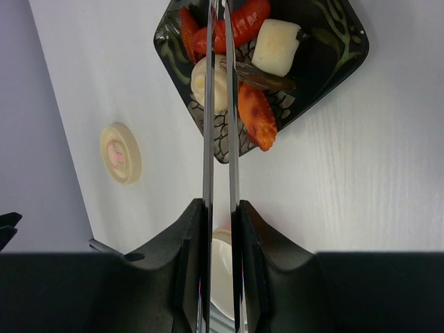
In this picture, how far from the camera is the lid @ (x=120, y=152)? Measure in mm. 494 mm
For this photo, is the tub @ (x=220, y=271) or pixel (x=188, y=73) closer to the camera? pixel (x=188, y=73)
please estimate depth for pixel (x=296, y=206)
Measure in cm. 29 cm
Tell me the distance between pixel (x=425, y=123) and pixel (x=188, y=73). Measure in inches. 10 in
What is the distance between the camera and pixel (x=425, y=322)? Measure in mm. 29 mm
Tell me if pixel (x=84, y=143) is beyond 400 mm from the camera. yes
